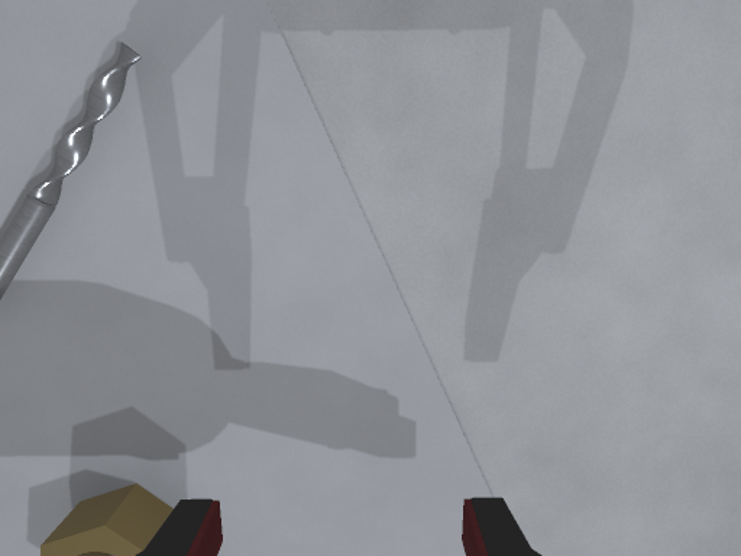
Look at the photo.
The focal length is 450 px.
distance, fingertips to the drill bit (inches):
5.2
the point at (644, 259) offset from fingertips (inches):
right by 3.8 / up by 2.8 / forward by 1.2
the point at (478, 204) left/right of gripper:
right
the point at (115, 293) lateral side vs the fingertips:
left
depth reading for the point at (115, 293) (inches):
5.8
